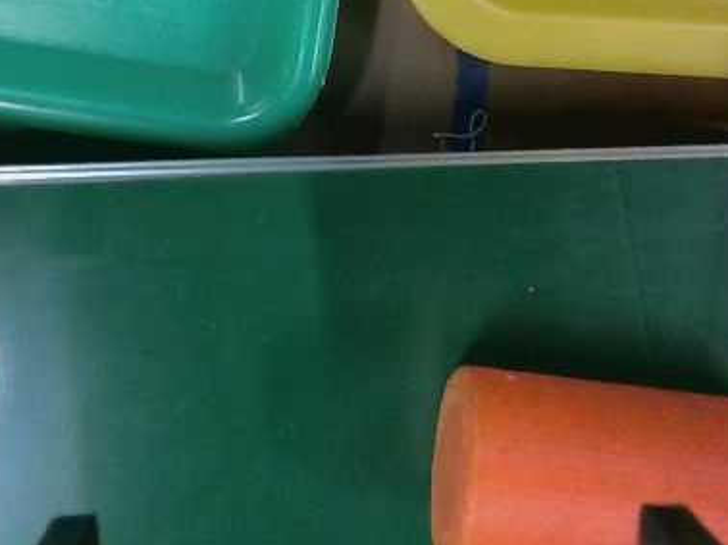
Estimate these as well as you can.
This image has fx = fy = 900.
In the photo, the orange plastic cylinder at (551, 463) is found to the right of the gripper.
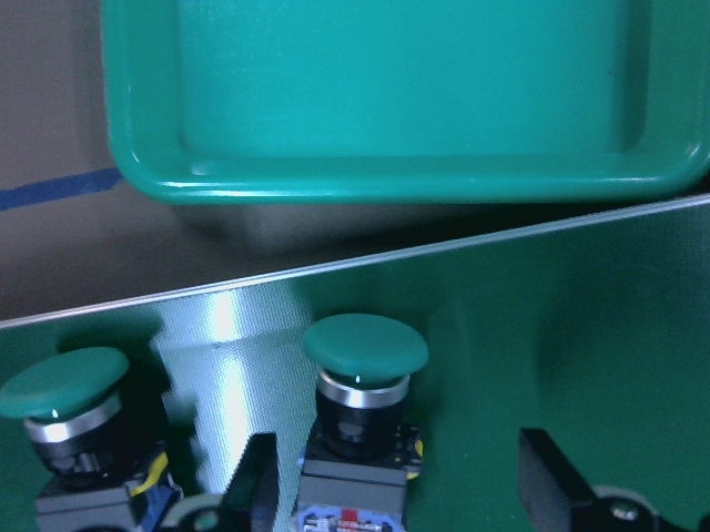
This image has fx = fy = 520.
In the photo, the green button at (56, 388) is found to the left of the gripper.
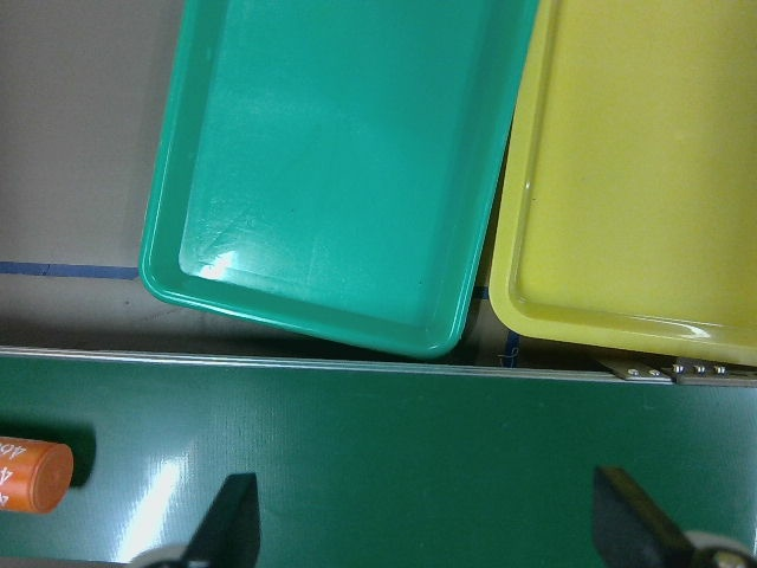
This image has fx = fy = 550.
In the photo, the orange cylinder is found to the left of the gripper.
